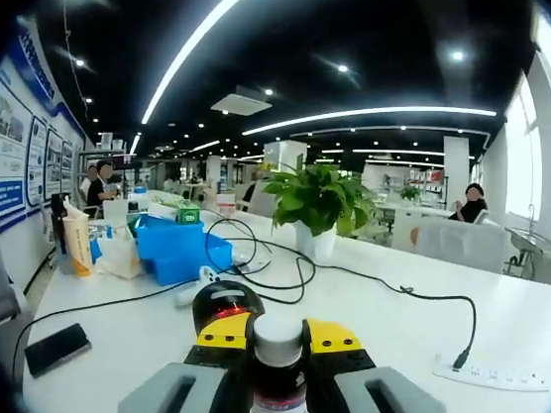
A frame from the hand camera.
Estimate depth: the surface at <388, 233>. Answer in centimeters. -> 352.8 centimeters.
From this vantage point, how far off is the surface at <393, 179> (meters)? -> 4.151 meters.
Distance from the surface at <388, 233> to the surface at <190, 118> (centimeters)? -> 525.1 centimeters.
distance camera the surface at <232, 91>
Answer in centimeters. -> 348.6 centimeters.
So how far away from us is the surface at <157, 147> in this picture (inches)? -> 208.7 inches.
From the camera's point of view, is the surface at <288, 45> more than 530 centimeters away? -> No.
